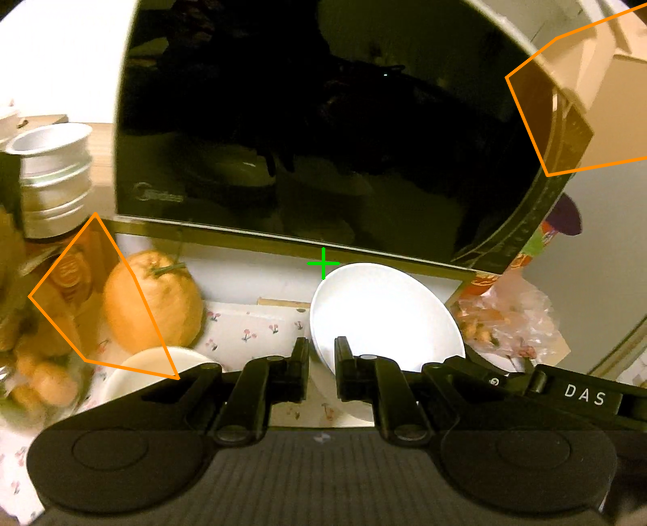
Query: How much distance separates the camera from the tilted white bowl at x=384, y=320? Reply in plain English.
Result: The tilted white bowl at x=384, y=320 lies at roughly 21.5 cm from the camera.
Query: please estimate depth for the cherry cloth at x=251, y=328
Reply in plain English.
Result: The depth of the cherry cloth at x=251, y=328 is 31.1 cm.
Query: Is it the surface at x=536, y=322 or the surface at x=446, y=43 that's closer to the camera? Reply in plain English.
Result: Measured from the camera, the closer of the surface at x=536, y=322 and the surface at x=446, y=43 is the surface at x=446, y=43.
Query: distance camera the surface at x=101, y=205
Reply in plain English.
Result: The distance between the lens and the surface at x=101, y=205 is 21.9 cm.
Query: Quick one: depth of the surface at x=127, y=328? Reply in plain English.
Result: The photo places the surface at x=127, y=328 at a depth of 20.0 cm.
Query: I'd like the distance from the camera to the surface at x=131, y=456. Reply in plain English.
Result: The depth at the surface at x=131, y=456 is 4.4 cm.
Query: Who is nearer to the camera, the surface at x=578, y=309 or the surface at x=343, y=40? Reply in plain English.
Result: The surface at x=578, y=309 and the surface at x=343, y=40 differ in depth, and the closer of them is the surface at x=343, y=40.
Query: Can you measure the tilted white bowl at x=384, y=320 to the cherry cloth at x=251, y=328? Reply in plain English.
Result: The distance of the tilted white bowl at x=384, y=320 from the cherry cloth at x=251, y=328 is about 15.6 cm.
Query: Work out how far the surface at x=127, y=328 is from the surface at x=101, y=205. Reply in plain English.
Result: The distance of the surface at x=127, y=328 from the surface at x=101, y=205 is about 11.9 cm.
